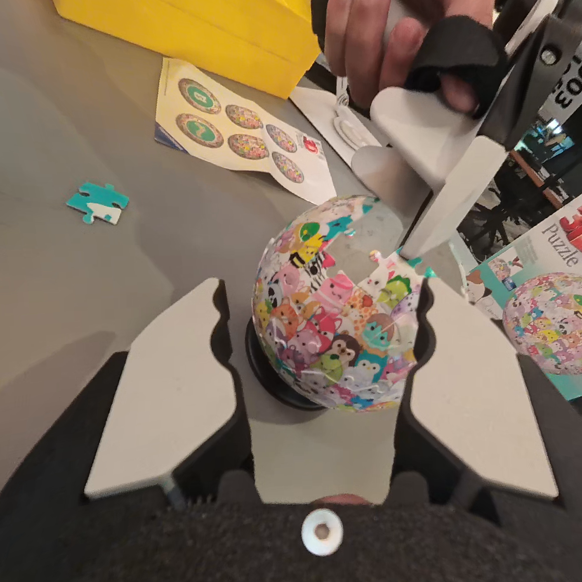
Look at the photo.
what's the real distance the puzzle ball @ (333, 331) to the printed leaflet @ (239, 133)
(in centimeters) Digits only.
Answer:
30.8
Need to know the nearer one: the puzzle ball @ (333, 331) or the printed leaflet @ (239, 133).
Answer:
puzzle ball
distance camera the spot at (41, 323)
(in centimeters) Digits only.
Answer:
18.2
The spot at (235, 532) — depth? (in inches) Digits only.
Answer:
1.9
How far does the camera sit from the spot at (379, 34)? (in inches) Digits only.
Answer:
6.3
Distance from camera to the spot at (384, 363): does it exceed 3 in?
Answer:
yes
